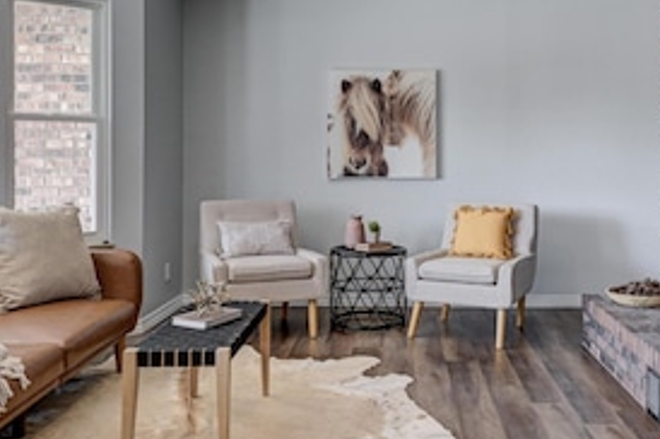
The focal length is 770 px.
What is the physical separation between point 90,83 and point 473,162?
2.77 metres

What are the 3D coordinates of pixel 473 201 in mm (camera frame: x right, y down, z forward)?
(1131, -142, 5974)

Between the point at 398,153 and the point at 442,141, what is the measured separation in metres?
0.35

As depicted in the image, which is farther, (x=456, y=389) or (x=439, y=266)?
(x=439, y=266)

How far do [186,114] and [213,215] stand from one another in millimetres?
1059

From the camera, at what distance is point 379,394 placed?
397 centimetres

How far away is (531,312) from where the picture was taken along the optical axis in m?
5.74

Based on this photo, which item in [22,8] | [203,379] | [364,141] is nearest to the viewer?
[203,379]

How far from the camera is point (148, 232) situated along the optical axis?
5571mm

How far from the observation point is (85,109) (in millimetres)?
5351

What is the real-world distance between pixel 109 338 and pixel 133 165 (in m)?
1.63

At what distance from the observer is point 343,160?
6.07 metres

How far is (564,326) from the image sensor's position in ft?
17.2

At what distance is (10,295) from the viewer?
4.13m

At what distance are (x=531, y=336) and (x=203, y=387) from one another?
211cm

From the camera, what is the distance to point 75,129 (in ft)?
17.5

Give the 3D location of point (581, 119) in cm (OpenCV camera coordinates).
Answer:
(195, -77, 572)

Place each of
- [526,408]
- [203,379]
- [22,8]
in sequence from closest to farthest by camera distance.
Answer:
[526,408] < [203,379] < [22,8]

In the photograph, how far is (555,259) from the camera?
5.84 meters

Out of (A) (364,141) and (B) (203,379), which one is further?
(A) (364,141)

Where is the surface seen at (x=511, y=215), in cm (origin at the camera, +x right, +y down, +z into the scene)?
(127, -2, 529)

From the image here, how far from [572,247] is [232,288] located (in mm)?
2552

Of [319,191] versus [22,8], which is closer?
[22,8]
